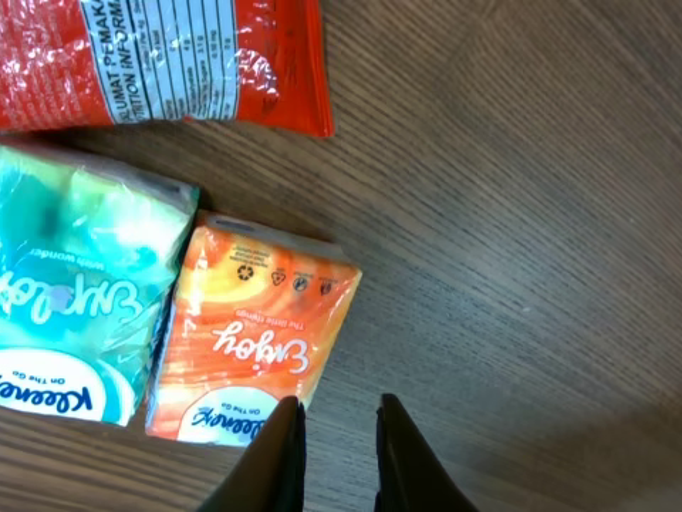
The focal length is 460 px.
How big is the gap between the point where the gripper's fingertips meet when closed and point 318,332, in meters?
0.056

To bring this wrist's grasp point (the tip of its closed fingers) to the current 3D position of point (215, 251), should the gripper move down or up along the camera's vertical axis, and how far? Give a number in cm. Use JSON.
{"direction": "up", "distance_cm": 3.5}

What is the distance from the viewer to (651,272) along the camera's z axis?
0.723 ft

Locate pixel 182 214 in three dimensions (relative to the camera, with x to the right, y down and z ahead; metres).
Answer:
(-0.043, -0.011, 0.126)

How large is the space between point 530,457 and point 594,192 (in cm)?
14.9

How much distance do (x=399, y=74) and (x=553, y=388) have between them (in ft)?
0.576

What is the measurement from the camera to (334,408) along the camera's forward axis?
20.0 centimetres

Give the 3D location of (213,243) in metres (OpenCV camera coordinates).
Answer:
(-0.036, -0.003, 0.131)

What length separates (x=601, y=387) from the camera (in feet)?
0.800

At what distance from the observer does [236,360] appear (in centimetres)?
14.5

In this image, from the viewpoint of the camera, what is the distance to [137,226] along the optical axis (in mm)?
123

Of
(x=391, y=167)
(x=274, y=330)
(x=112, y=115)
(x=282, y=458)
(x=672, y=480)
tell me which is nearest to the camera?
(x=282, y=458)

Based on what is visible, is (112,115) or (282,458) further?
(112,115)

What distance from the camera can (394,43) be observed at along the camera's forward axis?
148 millimetres

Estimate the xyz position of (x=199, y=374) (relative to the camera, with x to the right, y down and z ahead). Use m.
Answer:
(-0.044, 0.037, 0.144)

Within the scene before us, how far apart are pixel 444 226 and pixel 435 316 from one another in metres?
0.040

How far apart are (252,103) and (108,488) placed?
0.165 meters

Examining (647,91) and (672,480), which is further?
(672,480)

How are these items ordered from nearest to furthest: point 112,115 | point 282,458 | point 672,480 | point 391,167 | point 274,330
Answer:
point 282,458, point 112,115, point 274,330, point 391,167, point 672,480

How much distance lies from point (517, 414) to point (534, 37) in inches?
6.89

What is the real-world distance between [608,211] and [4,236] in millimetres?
217

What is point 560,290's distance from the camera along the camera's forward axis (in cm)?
20.9

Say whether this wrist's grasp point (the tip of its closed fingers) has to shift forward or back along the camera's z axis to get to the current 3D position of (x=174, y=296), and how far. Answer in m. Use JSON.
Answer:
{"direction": "forward", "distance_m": 0.043}

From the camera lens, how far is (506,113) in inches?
6.62

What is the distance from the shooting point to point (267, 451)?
0.070 m

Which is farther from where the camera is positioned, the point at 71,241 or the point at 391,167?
the point at 391,167

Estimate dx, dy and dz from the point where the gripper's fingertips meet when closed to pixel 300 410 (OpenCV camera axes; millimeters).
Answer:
(-7, -5, -8)
